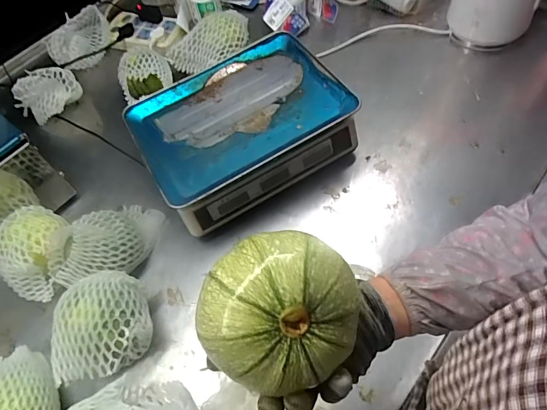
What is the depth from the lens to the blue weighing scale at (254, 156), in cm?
67.8
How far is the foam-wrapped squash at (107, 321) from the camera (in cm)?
54.0
